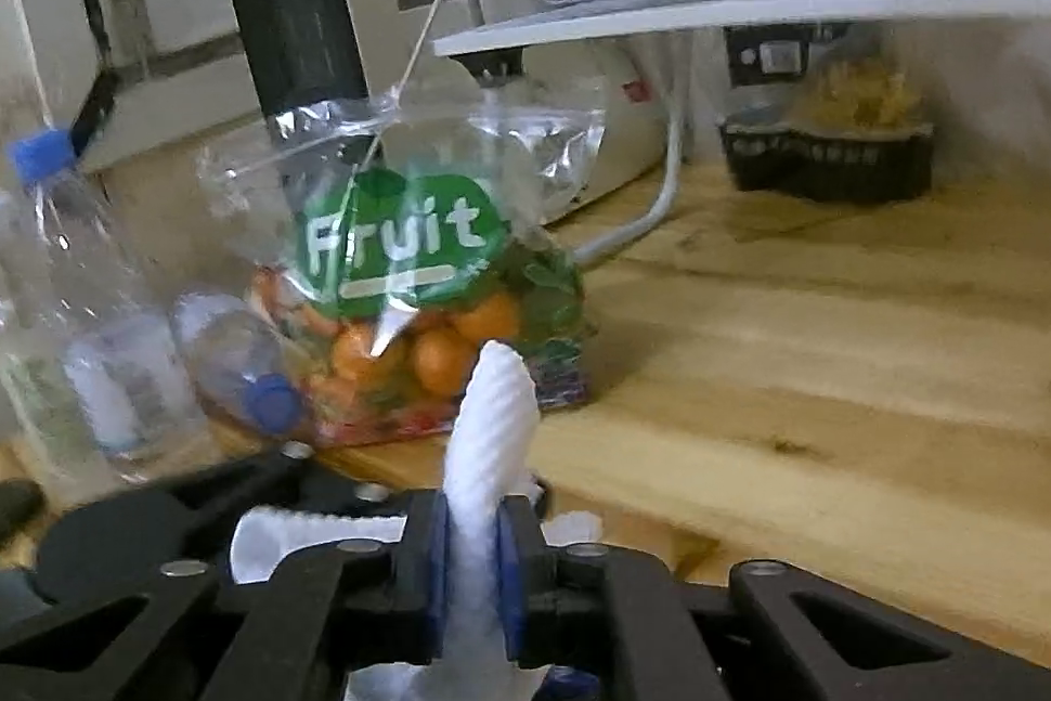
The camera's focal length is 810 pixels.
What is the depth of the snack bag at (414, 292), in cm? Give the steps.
Physical size: about 18.1 cm
Opposite edges: (398, 100), (426, 433)
Size in pixels = sqrt((426 - 398)^2 + (433 - 100)^2) = 334 px
Depth = focal length * physical size / size in pixels = 810 * 18.1 / 334 = 43.9 cm
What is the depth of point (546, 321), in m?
0.429
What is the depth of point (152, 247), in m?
0.701
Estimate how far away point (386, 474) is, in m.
0.422
